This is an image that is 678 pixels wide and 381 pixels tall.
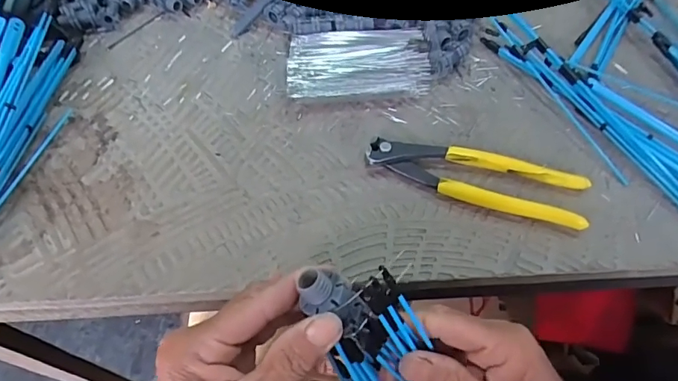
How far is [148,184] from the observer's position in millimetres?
367

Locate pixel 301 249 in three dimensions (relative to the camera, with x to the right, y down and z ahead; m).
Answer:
(-0.027, 0.043, 0.332)

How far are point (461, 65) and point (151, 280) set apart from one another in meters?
0.322

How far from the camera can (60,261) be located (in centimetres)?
33.2

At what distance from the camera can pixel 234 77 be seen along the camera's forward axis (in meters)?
0.434

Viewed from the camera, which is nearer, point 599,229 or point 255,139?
point 599,229

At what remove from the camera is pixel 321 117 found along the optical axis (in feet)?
1.317

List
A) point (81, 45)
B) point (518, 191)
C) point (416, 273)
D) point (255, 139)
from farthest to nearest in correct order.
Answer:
1. point (81, 45)
2. point (255, 139)
3. point (518, 191)
4. point (416, 273)

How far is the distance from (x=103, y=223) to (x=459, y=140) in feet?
0.953

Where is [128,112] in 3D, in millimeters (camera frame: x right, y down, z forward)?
(-190, -70, 412)

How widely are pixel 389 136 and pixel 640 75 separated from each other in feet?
0.784

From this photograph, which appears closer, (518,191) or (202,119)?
(518,191)

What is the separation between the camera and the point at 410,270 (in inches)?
12.50

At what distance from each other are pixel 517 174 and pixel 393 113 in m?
0.116

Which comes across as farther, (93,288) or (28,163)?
(28,163)

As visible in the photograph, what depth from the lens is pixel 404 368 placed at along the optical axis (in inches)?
9.23

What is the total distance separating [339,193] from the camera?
14.01 inches

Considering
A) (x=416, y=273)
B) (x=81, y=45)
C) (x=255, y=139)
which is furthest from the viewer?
(x=81, y=45)

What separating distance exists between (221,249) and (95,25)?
1.012ft

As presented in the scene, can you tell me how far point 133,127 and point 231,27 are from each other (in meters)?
0.152

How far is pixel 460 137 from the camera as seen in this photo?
382 millimetres

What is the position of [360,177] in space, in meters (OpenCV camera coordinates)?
(0.017, -0.010, 0.363)

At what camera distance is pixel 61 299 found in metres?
0.313
